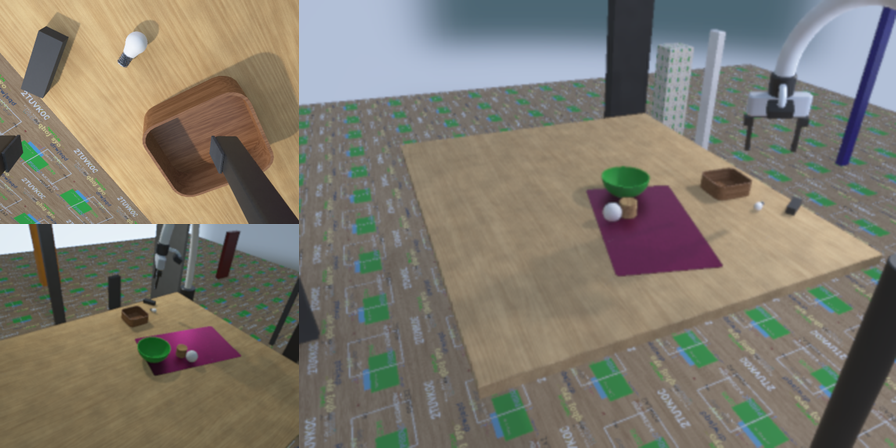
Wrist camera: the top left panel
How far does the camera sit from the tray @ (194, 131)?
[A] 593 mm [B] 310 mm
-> B
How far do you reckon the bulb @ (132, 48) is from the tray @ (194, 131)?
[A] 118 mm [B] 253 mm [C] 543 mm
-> A
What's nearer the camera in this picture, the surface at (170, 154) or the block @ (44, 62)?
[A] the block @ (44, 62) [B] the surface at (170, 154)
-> A
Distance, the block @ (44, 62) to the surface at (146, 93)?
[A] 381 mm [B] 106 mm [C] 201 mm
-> B
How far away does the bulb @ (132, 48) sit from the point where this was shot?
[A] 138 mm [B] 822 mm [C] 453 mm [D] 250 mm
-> D
